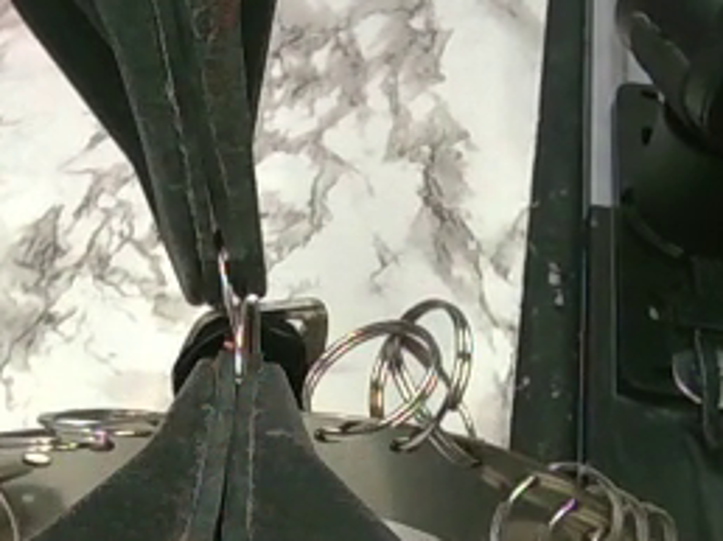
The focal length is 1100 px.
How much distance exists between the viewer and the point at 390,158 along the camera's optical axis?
1.717ft

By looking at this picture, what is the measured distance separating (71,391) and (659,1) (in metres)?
0.264

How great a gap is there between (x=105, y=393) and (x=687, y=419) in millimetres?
223

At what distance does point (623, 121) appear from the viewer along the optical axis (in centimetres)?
54.2

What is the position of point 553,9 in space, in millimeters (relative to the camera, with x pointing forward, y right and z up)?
(625, 107, 147)

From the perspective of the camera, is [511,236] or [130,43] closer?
[130,43]

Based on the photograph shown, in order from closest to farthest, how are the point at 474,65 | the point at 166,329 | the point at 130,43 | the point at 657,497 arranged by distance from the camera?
the point at 130,43
the point at 657,497
the point at 166,329
the point at 474,65

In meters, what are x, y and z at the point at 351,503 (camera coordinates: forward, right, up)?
(0.096, -0.001, -0.020)

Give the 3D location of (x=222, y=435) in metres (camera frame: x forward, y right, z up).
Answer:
(0.115, -0.015, -0.017)

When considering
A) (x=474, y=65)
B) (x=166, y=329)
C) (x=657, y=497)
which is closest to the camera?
(x=657, y=497)

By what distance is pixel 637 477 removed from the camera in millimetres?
412

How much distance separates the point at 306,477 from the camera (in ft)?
0.335

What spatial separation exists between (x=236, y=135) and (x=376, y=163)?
14.48 inches

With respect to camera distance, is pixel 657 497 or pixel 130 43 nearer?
pixel 130 43

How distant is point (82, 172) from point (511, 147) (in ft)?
0.671

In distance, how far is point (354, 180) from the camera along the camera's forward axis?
51.0 cm

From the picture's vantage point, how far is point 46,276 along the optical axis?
0.452m

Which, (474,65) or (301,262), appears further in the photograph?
(474,65)

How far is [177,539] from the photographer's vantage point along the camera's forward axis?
86mm

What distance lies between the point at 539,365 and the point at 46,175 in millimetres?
236

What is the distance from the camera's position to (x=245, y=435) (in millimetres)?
115

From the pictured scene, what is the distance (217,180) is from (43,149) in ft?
1.235

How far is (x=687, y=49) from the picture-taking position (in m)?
0.401
